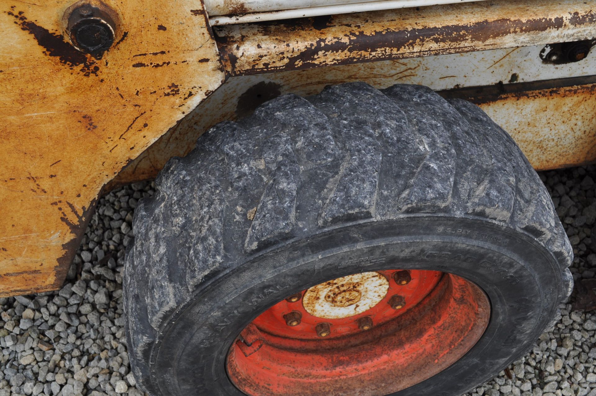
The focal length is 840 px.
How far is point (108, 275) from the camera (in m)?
1.648
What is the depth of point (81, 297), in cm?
163.4
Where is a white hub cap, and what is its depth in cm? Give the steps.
Position in the image: (345, 296)
Endpoints: (304, 306), (388, 284)
Apparent size = √((388 - 304)² + (306 - 284)²) = 87 px
True size ≈ 14.3 cm
Distance from the camera = focal length · true size / apparent size = 840 · 14.3 / 87 = 138.1 cm
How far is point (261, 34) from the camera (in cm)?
114.2
